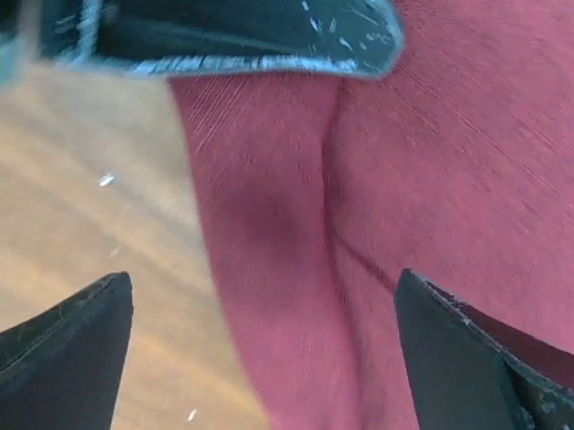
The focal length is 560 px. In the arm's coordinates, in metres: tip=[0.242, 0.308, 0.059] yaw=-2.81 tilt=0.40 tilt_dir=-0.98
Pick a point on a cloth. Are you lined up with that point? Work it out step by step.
Cloth: at (526, 165)
Spot straight below the gripper: (274, 221)
Offset right in the picture: about 0.078 m
Offset up in the picture: about 0.020 m
Picture right, in the arm's axes = (cos(yaw), sin(yaw)) = (cos(-2.81), sin(-2.81)) = (-0.946, -0.326)
Picture up, in the arm's axes = (-sin(yaw), cos(yaw)) = (0.326, -0.946)
Move = offset right * picture right + offset up * picture up = 0.078 * (-0.946, -0.326) + 0.020 * (0.326, -0.946) = (-0.067, -0.044) m
Goal = tip + move = (0.242, 0.308) + (-0.067, -0.044) = (0.175, 0.264) m
Distance to move = sqrt((-0.067)^2 + (-0.044)^2) = 0.080 m
Lined up (within 0.02 m)? 0.080 >= 0.02, so no
